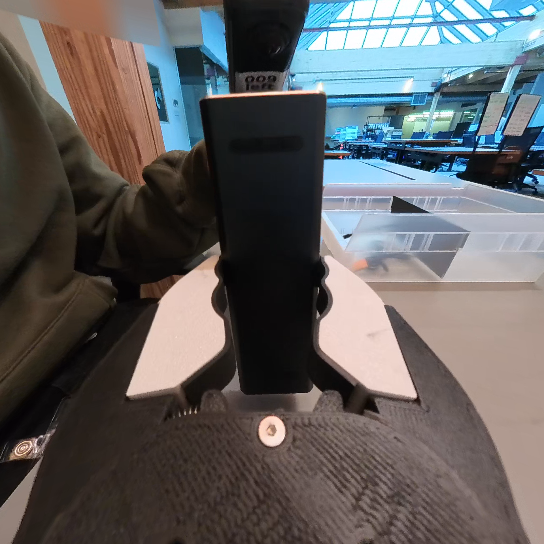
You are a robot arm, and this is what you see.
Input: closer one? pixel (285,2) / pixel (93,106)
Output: Pixel (285,2).
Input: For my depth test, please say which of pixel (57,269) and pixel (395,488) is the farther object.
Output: Pixel (57,269).
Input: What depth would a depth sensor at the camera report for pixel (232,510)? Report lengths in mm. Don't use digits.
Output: Forty millimetres.
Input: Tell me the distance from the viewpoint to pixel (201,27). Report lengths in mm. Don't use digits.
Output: Four thousand seven millimetres.
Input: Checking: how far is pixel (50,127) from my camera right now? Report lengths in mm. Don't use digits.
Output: Two hundred sixty-four millimetres.
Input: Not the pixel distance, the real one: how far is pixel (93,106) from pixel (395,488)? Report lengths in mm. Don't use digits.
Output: Nine hundred forty-four millimetres.
